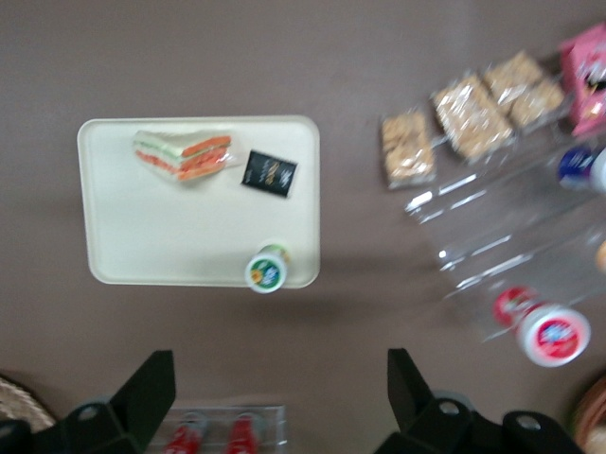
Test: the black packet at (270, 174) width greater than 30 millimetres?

yes

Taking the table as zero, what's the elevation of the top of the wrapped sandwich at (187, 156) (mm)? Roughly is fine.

100 millimetres

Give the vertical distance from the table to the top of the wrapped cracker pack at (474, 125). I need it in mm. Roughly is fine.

56 millimetres

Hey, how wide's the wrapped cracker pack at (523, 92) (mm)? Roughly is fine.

103 millimetres

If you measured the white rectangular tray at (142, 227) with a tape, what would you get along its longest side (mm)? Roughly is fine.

386 millimetres

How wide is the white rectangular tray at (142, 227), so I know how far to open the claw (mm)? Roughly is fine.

267 millimetres

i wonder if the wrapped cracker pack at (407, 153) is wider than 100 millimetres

no

